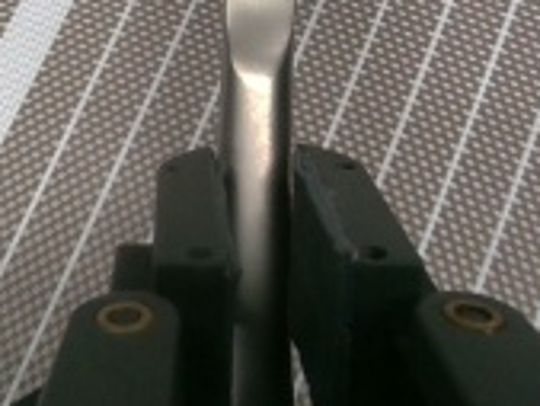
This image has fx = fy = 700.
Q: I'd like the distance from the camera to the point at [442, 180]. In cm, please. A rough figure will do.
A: 15 centimetres
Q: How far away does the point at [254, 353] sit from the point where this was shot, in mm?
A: 94 millimetres
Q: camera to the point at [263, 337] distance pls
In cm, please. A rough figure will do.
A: 9 centimetres
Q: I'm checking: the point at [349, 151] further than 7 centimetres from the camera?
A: yes
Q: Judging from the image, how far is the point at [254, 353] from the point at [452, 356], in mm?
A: 33 millimetres
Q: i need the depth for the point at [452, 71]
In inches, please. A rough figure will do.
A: 6 inches
